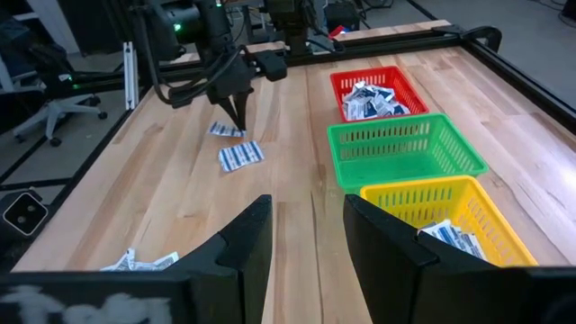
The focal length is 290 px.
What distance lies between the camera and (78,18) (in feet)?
11.044

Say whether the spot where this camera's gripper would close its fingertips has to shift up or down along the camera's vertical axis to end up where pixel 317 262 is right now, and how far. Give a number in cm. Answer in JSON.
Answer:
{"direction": "down", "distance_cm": 8.7}

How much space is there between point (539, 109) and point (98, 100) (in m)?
3.170

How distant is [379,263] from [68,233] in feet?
1.427

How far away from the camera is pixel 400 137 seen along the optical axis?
388mm

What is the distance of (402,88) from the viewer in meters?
0.457

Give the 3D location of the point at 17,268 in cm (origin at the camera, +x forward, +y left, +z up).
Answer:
(34.4, 31.9, -12.9)

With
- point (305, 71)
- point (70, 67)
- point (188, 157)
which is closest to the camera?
point (188, 157)

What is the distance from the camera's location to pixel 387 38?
695 mm

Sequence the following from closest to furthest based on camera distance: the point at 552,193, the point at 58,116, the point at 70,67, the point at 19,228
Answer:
the point at 552,193 → the point at 19,228 → the point at 70,67 → the point at 58,116

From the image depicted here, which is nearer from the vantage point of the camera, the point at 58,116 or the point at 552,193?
the point at 552,193

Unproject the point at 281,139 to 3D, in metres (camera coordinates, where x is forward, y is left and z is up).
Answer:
(0.472, 0.009, 0.033)

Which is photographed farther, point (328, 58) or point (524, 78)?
point (328, 58)

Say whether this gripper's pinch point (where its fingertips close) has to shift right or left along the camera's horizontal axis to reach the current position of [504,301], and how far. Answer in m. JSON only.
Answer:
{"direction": "right", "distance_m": 0.019}

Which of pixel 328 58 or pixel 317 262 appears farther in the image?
pixel 328 58

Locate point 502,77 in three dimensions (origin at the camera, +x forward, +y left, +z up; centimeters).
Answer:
(52.2, -38.9, 14.8)

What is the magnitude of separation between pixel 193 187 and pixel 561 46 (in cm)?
330.6

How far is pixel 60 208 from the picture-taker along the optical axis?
41.6 centimetres

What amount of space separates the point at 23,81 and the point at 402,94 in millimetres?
2691

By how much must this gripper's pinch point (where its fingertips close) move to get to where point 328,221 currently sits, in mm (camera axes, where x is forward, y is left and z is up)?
(230, -37, -53)

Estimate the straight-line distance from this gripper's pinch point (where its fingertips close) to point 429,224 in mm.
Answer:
232

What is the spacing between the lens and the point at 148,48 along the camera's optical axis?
35.5 centimetres

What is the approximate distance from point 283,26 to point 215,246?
2.140 ft

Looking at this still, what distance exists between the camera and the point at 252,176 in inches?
16.34

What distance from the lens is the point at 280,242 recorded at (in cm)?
32.7

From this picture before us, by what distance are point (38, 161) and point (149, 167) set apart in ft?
7.481

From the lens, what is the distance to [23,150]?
7.366 ft
